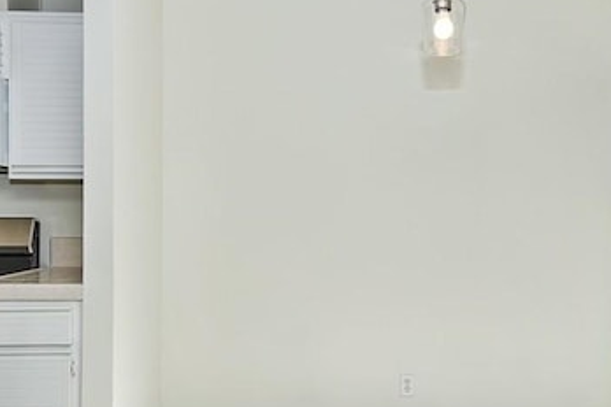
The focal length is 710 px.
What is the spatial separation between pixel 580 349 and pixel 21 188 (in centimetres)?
313

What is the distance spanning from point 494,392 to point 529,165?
1.28 m

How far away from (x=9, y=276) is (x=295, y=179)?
1469 millimetres

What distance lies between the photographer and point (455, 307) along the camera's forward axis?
3849mm

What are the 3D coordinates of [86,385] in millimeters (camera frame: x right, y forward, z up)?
(-918, 3090, -771)

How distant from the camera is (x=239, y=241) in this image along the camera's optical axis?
3.91 metres

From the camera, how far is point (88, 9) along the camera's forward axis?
310 cm

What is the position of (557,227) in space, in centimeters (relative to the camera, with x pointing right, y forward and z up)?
(140, 382, -13)

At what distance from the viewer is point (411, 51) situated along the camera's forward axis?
12.7ft

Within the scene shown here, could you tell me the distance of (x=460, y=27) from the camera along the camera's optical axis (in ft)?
7.96

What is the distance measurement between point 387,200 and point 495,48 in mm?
1041

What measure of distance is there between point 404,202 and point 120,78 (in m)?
1.60

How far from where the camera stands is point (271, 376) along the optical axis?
3.91m

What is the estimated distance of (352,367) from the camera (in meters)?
3.88

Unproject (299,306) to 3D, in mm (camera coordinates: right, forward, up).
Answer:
(-29, 3895, -564)

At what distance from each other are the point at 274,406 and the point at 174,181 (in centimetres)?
135

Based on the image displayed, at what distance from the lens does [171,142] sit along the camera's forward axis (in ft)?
12.9

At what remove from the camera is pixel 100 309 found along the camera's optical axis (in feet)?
10.1
